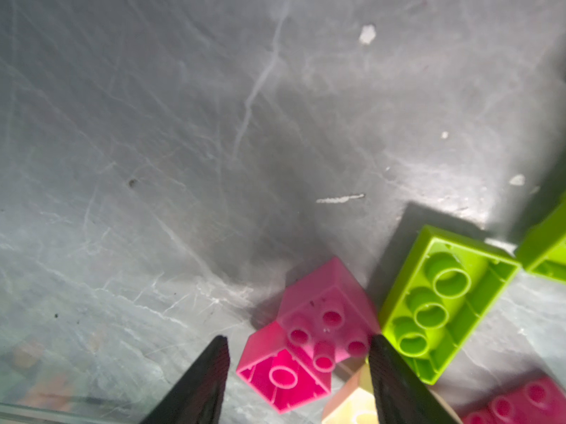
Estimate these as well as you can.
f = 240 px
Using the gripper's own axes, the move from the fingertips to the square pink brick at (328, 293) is 1 cm to the right, 2 cm up and 1 cm forward.
